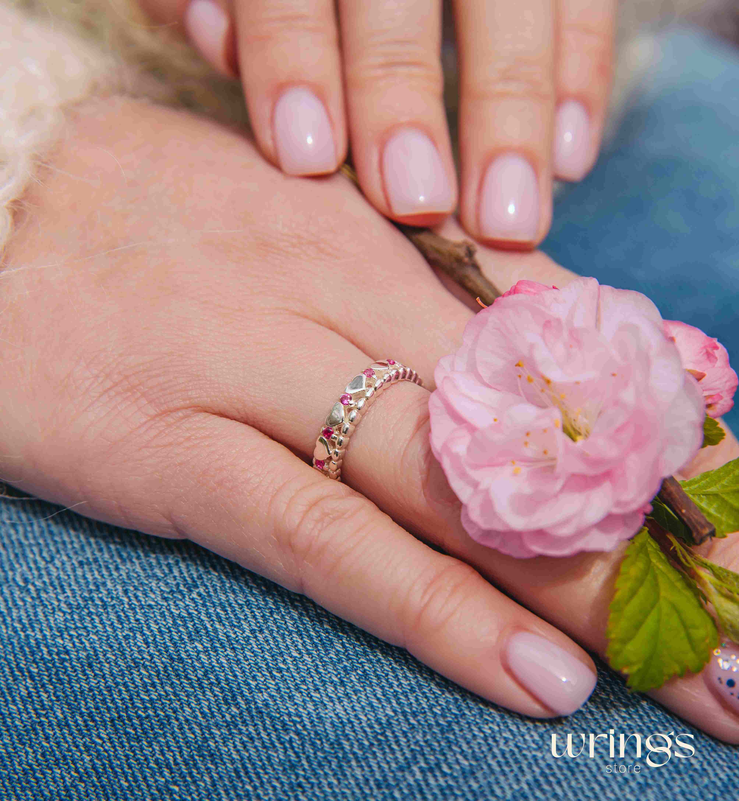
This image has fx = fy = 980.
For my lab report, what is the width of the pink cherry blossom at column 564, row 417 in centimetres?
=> 3.4
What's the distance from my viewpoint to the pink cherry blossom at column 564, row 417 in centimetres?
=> 11.7
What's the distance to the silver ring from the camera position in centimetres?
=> 14.2
